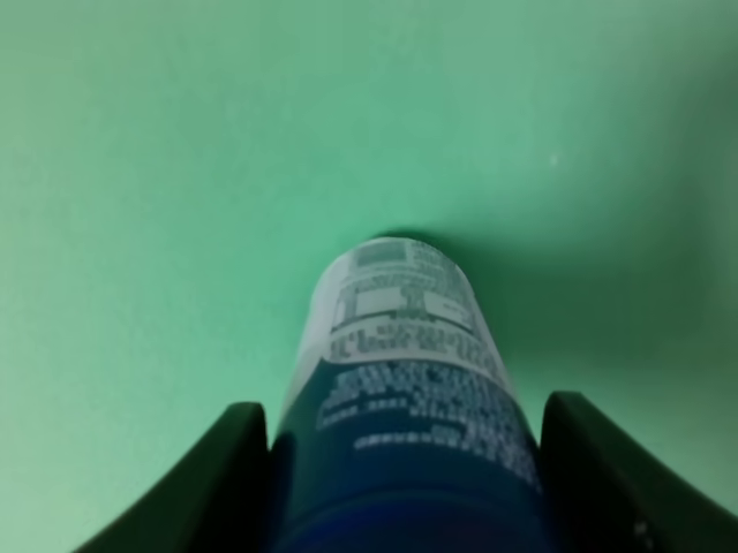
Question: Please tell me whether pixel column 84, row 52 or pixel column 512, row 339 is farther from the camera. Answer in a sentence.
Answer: My answer is pixel column 512, row 339.

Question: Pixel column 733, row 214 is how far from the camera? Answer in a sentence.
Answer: The depth is 0.227 metres.

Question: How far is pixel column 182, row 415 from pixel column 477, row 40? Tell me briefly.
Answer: About 0.151 metres, straight-line.

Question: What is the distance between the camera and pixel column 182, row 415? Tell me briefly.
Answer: Estimated at 0.234 metres.

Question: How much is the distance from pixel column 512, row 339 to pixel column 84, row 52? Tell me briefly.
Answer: Somewhere around 0.158 metres.

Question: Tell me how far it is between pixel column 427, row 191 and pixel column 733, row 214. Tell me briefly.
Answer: Approximately 0.099 metres.

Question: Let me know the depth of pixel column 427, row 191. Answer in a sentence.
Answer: The depth is 0.220 metres.

